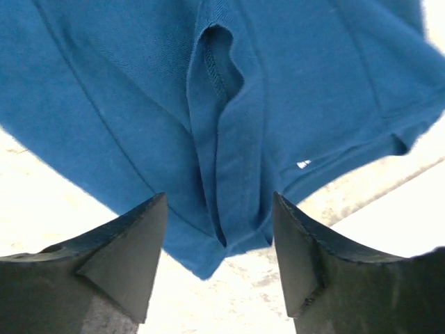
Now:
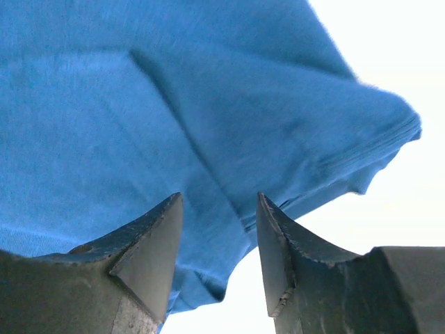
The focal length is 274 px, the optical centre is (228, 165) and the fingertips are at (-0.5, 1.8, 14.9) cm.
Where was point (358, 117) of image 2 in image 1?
[424, 75]
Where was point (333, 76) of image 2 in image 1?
[411, 28]
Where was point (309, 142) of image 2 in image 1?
[383, 93]
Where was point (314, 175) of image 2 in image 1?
[378, 126]
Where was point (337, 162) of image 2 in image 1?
[399, 116]
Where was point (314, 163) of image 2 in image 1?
[382, 114]
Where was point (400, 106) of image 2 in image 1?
out of view
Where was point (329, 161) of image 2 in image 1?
[393, 115]
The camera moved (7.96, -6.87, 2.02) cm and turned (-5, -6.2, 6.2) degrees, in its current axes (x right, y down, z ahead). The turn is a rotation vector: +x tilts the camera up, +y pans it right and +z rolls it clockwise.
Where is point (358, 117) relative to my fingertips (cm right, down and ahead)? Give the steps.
Same point in image 1: (424, 75)
Lens distortion: small
Without the rotation = (424, 75) rotated by (5, 6.2, -6.2) degrees = (468, 13)
Shift in x = 468 - 358 = 110 px
Pixels from centre = 468 - 228 = 240 px
Depth = (focal length × move right - pixels from centre × move ahead) / shift = (274 × 7.96 - 240 × 2.02) / 110 = (2181.04 - 484.8) / 110 = 1696.24 / 110 = 15.4 cm
Right of the camera = (x - centre x) × depth / focal length = (358 - 228) × 15.4 / 274 = 7.3 cm
Down from the camera = (y - centre y) × depth / focal length = (117 - 165) × 15.4 / 274 = -2.7 cm
Offset = (right, down, depth) - fingertips = (7.3, -2.7, 15.4) - (-0.5, 1.8, 14.9) = (7.8, -4.5, 0.5) cm
Is that point where the fingertips would close? no
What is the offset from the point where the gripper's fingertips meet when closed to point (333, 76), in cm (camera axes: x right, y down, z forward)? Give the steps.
Same point in image 1: (411, 28)
Lens distortion: small
Without the rotation = (411, 28) rotated by (5, 6.2, -6.2) degrees = (449, -41)
Shift in y = -41 - 76 = -117 px
Pixels from centre = -41 - 165 = -206 px
Depth = (focal length × move down - pixels from centre × move ahead) / shift = (274 × (-6.87) - (-206) × 2.02) / (-117) = (-1882.38 - (-416.12)) / (-117) = -1466.26 / (-117) = 12.5 cm
Right of the camera = (x - centre x) × depth / focal length = (333 - 228) × 12.5 / 274 = 4.8 cm
Down from the camera = (y - centre y) × depth / focal length = (76 - 165) × 12.5 / 274 = -4.1 cm
Offset = (right, down, depth) - fingertips = (4.8, -4.1, 12.5) - (-0.5, 1.8, 14.9) = (5.3, -5.9, -2.4) cm
Is that point where the fingertips would close? no
